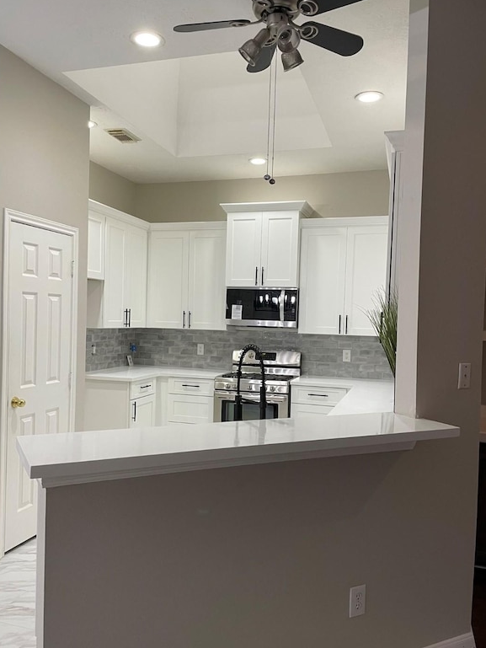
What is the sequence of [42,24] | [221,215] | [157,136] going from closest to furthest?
[42,24], [157,136], [221,215]

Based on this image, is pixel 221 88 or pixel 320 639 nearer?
pixel 320 639

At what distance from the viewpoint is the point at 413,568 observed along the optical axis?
2.28 m

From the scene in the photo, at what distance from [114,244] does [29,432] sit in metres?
2.23

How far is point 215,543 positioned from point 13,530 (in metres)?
2.05

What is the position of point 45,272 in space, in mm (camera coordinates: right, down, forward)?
(-1281, -332, 3564)

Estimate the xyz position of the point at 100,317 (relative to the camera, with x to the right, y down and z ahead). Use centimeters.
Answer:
(-131, -6, 505)

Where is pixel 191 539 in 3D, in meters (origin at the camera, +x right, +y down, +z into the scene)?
(-0.17, 0.71, 1.80)

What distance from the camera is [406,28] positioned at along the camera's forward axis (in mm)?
2851

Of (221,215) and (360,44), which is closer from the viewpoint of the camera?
(360,44)

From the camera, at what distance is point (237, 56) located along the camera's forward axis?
481cm

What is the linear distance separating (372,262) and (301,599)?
367 centimetres

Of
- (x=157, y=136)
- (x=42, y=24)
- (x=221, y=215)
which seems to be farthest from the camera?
(x=221, y=215)

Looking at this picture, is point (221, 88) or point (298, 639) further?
point (221, 88)

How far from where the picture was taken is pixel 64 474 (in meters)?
1.47

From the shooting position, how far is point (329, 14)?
275 centimetres

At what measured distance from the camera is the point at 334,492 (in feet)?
6.81

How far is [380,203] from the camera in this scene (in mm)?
5471

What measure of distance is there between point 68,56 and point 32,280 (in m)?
1.34

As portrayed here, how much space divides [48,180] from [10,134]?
0.41 meters

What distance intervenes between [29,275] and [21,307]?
21cm

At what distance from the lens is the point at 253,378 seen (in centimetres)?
541

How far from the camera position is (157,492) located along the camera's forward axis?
1744 millimetres
